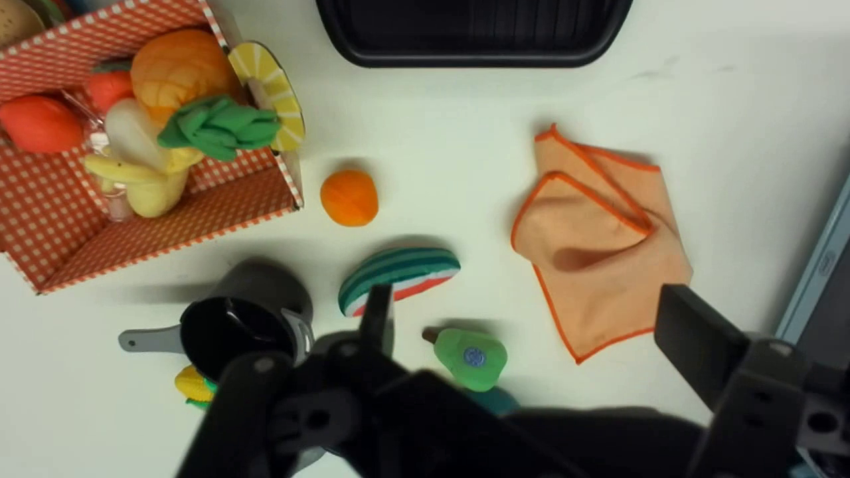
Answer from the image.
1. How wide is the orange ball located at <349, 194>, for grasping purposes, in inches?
2.0 in.
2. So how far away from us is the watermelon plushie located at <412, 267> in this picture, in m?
0.480 m.
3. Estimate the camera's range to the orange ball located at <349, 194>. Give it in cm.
44.8 cm.
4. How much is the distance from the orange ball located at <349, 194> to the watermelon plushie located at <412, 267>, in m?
0.095 m.
